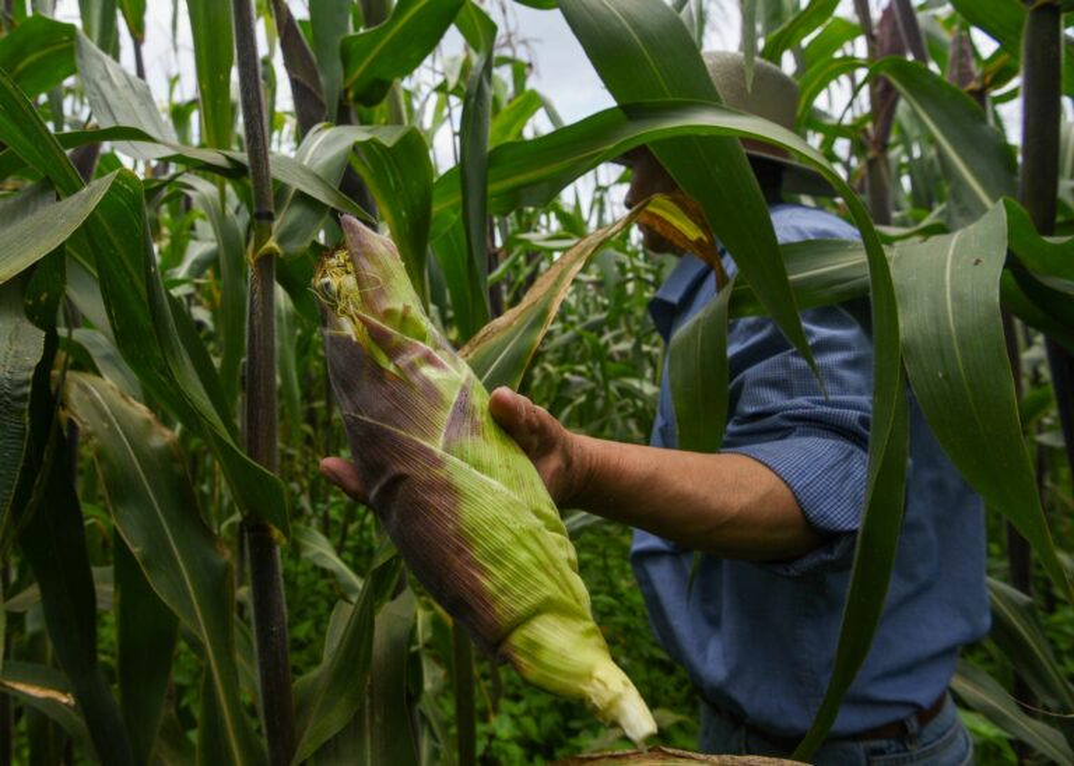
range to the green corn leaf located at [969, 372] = 89.1 cm
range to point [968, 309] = 91.2 cm
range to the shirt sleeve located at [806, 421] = 114.9 cm
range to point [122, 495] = 100.5 cm
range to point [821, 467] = 109.3 cm
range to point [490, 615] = 66.3 cm
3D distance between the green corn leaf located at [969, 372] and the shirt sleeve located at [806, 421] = 26.9 cm
